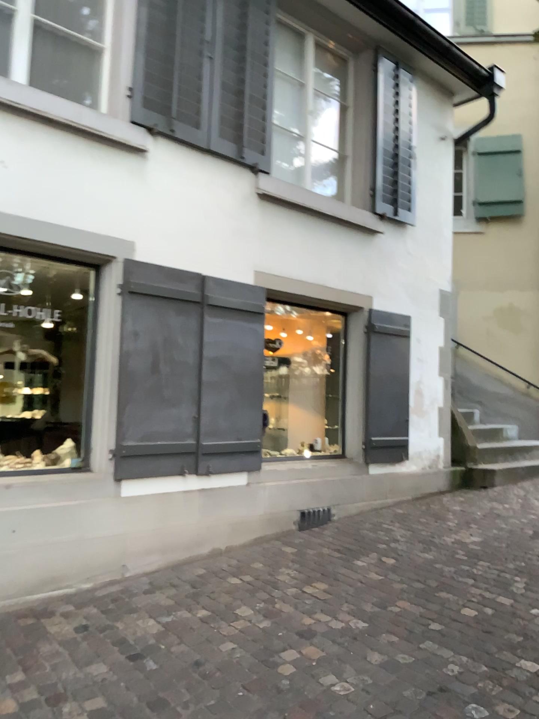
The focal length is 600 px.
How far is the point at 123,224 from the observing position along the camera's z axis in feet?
13.2

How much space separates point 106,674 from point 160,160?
3181 millimetres

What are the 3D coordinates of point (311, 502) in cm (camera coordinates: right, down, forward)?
(36, 125, 498)

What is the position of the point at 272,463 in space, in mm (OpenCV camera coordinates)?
(32, 924, 4977)

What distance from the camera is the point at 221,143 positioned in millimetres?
4543

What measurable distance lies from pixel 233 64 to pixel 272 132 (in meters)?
0.59

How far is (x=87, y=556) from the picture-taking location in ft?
12.2

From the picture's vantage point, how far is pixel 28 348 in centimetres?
395

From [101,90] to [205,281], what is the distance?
4.84ft

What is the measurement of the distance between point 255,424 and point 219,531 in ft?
2.76

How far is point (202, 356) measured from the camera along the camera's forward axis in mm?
4348

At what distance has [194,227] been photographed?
4.40 metres

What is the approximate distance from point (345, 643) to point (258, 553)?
136cm

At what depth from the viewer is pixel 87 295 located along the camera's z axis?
4.10 meters

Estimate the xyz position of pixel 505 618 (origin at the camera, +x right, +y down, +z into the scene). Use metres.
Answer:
(1.30, 1.46, 3.31)

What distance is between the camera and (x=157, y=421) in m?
4.08

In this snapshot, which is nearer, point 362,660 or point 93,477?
point 362,660

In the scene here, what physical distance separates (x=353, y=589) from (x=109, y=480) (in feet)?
5.48

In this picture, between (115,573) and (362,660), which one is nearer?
(362,660)

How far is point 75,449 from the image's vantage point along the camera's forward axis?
13.0ft

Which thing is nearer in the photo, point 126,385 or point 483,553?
point 126,385

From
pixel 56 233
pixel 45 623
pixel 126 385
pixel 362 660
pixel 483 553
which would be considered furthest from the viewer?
pixel 483 553

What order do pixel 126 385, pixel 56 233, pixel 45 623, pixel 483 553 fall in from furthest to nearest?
pixel 483 553
pixel 126 385
pixel 56 233
pixel 45 623
